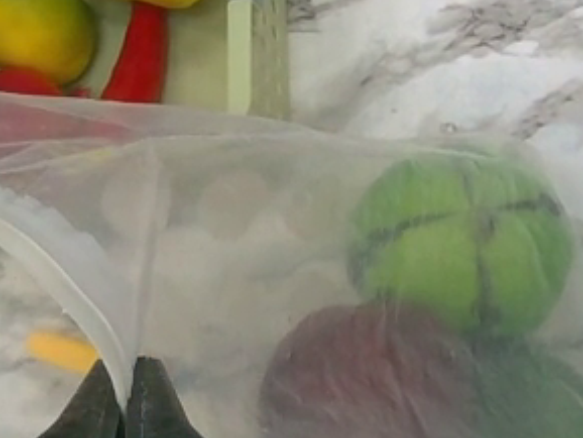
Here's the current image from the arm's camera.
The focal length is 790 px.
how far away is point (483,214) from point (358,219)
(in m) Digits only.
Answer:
0.049
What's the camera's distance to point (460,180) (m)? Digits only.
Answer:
0.338
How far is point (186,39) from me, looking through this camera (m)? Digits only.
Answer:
0.445
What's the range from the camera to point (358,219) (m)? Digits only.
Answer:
0.329
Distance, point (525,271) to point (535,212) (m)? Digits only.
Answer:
0.029
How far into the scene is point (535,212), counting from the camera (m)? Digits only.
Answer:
0.342
